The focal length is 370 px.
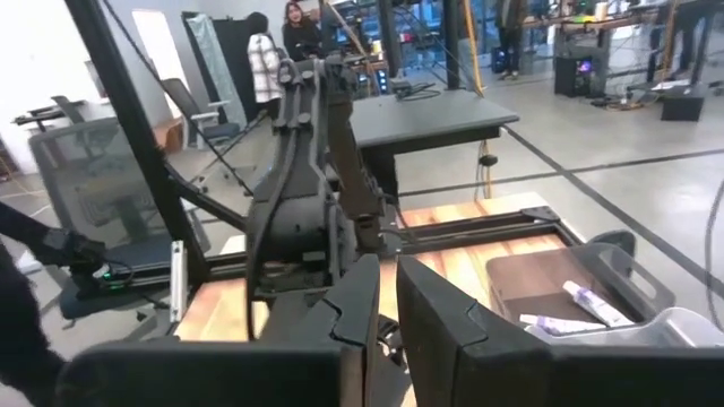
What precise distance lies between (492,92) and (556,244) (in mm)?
4996

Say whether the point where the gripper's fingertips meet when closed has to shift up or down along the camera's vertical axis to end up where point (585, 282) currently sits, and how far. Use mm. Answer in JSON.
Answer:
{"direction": "down", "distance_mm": 101}

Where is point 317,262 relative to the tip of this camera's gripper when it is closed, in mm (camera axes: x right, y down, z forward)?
(-42, 25, 173)

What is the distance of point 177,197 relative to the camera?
0.676m

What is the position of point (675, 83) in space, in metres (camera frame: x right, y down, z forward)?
(3.296, -1.273, 3.763)

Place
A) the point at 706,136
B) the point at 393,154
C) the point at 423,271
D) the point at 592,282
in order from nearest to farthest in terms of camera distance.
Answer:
1. the point at 423,271
2. the point at 592,282
3. the point at 393,154
4. the point at 706,136

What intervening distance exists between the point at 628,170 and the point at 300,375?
10.968 ft

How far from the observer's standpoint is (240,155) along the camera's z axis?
166.27 inches

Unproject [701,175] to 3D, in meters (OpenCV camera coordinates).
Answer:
(2.328, -0.203, 2.457)

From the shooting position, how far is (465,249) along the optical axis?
2.350 feet

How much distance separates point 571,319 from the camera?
1.684ft

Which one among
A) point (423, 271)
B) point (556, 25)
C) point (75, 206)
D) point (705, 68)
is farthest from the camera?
point (556, 25)

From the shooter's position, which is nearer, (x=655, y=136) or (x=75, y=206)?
(x=75, y=206)

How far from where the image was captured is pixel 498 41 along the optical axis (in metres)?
5.149

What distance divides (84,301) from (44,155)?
113.5 cm

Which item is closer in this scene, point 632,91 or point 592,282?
point 592,282

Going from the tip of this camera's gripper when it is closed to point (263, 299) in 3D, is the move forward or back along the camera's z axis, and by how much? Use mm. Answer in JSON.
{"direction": "forward", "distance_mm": 173}

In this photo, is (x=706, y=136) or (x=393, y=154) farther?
(x=706, y=136)

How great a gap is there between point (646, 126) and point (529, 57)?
2.396 m

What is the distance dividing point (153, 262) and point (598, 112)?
4.539m

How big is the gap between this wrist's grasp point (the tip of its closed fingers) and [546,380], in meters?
0.072

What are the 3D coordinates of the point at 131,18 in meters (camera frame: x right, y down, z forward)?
(-2.724, -2.249, 4.356)

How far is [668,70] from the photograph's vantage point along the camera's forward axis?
151.17 inches

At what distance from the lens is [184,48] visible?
15.644 ft

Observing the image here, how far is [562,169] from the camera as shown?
2.890m

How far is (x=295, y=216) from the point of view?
28.4 cm

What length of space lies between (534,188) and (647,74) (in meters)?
2.657
